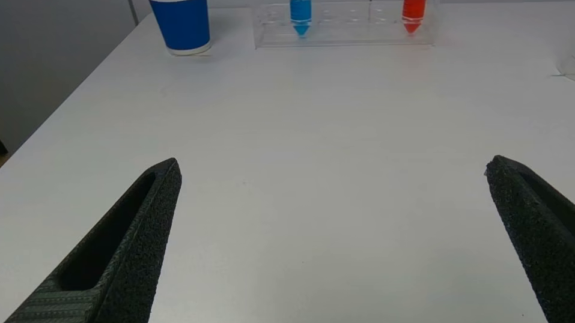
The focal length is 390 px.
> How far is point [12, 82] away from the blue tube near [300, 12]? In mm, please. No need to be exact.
It's about 729 millimeters.
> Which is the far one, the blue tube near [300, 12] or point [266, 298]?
The blue tube near [300, 12] is further away.
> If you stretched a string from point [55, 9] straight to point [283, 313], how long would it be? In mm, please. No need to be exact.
They're about 796 millimeters apart.
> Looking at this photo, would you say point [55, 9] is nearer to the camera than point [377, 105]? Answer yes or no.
no
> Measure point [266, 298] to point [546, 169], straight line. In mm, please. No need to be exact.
Approximately 257 millimeters.
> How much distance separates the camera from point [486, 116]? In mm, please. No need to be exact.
380 millimeters.
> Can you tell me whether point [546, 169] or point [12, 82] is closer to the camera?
Point [546, 169].
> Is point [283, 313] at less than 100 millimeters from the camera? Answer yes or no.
no
